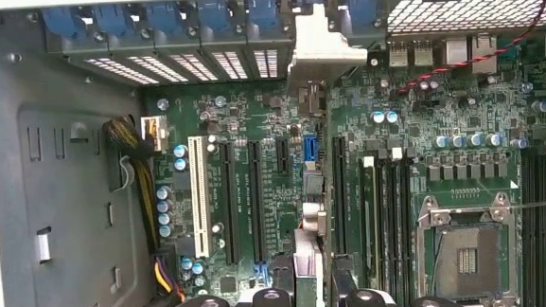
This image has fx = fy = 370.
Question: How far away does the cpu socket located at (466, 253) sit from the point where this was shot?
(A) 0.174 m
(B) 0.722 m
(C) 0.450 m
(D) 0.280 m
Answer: D

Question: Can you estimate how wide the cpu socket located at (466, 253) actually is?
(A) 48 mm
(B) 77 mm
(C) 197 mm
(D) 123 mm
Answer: B

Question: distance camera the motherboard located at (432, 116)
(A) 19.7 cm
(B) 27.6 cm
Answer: B

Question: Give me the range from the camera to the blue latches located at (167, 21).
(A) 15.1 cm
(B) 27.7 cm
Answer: A

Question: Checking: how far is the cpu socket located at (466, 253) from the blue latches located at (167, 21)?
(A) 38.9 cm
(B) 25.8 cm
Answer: B

